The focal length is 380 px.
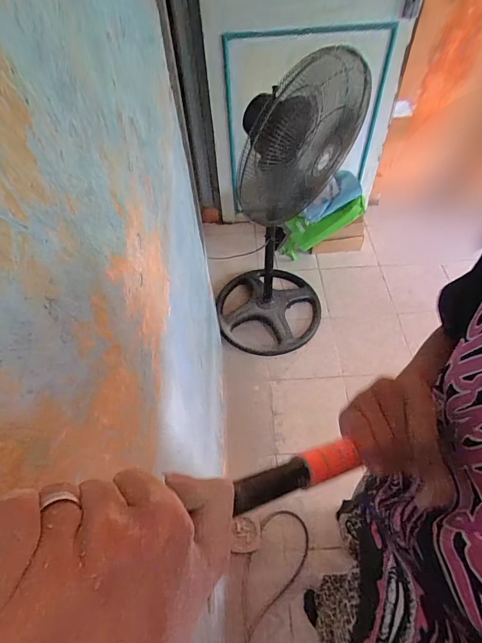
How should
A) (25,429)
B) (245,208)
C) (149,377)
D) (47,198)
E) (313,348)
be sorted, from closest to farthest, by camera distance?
(25,429), (47,198), (149,377), (245,208), (313,348)

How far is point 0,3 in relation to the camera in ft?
0.680

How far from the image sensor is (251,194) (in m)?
1.096

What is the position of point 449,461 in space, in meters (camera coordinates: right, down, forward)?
(0.159, 0.107, 0.292)

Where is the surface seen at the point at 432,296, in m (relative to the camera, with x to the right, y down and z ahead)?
(0.873, -0.112, 1.749)

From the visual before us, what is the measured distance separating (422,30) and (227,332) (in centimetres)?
139.5

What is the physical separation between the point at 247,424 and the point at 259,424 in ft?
0.151

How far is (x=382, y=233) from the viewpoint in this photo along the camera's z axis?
6.658 feet

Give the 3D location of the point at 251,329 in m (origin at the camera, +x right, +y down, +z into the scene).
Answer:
(0.047, 0.035, 1.693)

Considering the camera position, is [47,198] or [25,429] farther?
[47,198]

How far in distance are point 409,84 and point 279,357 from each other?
50.03 inches

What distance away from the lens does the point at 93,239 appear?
0.323 metres

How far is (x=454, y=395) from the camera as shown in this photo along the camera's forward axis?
0.300m

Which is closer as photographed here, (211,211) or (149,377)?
(149,377)

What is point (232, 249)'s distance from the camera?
169.1cm

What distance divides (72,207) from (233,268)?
63.00 inches

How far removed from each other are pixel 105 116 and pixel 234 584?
1.256 metres

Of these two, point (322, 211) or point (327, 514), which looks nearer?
point (327, 514)

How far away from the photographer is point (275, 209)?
1199mm

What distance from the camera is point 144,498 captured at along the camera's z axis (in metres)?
0.158

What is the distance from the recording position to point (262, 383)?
1567 millimetres

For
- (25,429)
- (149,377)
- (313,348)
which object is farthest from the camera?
(313,348)

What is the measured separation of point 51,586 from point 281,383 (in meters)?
1.478
